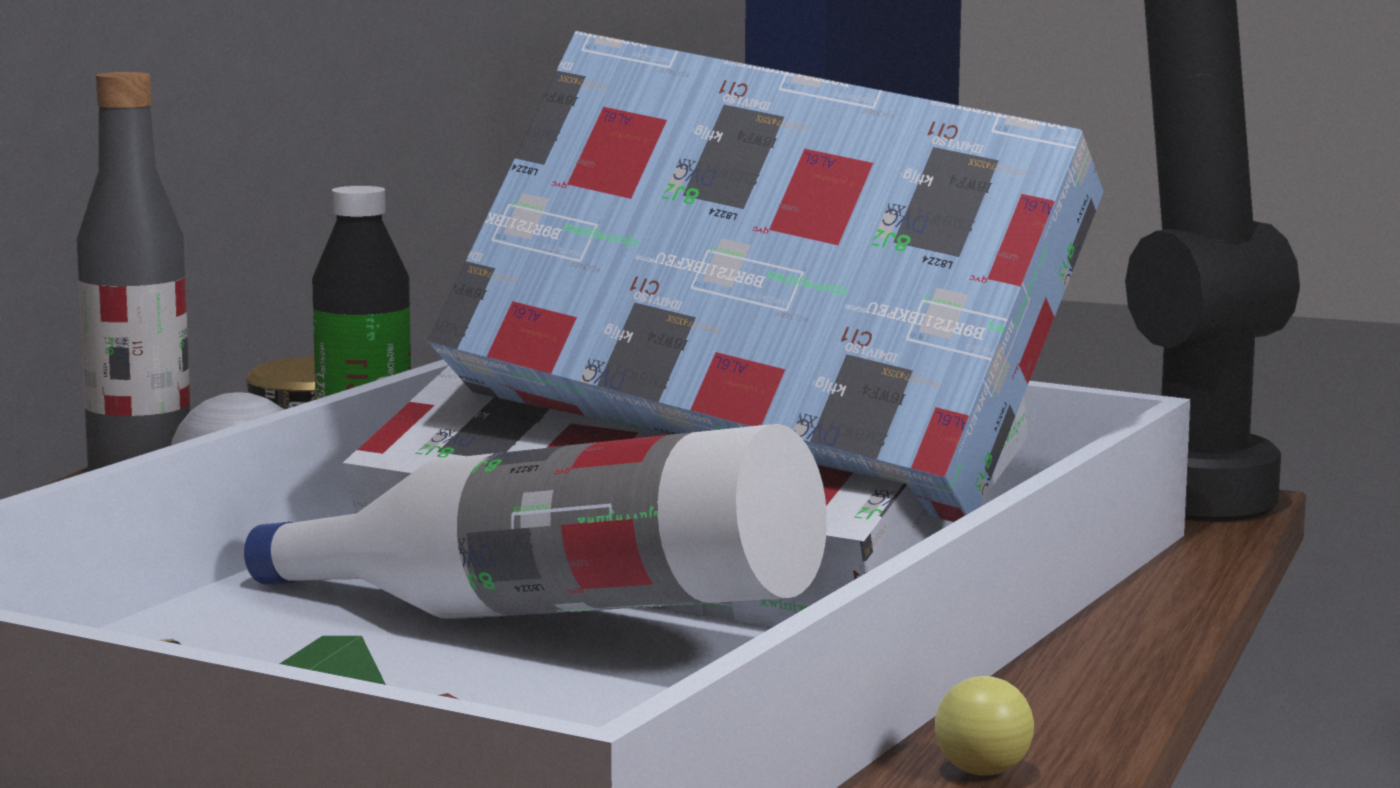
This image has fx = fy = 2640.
- Give me the depth of the bottle at (130, 287). In metres, please.
- Around 1.49 meters
- Give me the depth of the box at (774, 263). In metres, please.
- Around 1.28 meters
- Give me the depth of the point at (1167, 213). In metres, please.
- Around 1.44 meters
- Give me the depth of the ball at (984, 725). In metres, please.
- Around 1.05 meters
